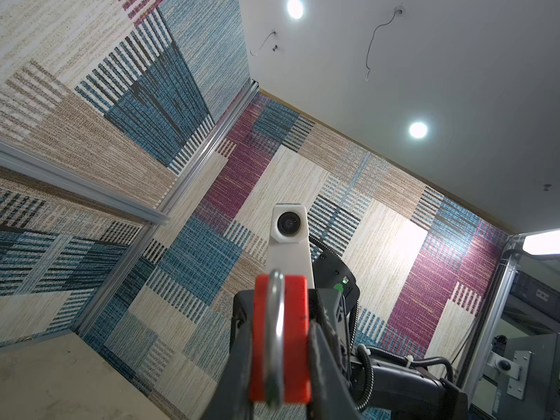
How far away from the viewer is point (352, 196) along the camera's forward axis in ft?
2.59

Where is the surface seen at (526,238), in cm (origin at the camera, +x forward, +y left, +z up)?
(68.0, -72.7, -7.7)

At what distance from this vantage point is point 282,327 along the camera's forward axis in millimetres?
76

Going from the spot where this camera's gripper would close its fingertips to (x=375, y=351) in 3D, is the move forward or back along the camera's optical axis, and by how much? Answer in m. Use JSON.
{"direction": "forward", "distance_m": 0.279}

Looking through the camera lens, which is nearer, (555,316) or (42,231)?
(42,231)

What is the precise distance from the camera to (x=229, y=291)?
75.0cm

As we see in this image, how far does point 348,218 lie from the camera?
2.545 feet

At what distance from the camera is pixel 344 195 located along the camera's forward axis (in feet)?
2.60

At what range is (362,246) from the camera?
75.6cm

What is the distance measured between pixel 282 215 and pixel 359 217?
0.61m

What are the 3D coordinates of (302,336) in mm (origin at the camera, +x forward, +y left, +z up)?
(78, -8, -39)

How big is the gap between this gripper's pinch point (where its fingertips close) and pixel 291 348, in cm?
1.9

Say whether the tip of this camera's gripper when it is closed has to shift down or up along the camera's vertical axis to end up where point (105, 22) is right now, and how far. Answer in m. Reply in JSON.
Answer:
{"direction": "up", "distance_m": 0.345}

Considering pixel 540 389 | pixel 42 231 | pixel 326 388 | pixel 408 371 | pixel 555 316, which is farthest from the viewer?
pixel 555 316

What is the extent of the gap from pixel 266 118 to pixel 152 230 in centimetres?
54.1

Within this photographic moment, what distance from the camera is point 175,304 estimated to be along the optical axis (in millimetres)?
752

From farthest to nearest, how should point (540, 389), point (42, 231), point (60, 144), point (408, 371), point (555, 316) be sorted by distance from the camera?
1. point (555, 316)
2. point (540, 389)
3. point (42, 231)
4. point (60, 144)
5. point (408, 371)

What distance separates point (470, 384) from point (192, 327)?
808 millimetres

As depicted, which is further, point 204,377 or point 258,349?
point 204,377

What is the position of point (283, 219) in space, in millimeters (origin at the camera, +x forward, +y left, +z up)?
(223, -3, -8)

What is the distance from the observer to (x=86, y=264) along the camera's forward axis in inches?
25.78

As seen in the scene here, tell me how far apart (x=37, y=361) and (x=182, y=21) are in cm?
78.5

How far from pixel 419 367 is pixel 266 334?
0.45 metres

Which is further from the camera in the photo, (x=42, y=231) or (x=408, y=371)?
(x=42, y=231)

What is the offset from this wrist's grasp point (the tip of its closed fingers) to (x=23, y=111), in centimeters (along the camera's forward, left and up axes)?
(27.6, 40.3, 19.3)

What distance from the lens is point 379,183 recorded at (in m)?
0.80

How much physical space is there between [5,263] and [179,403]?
537 millimetres
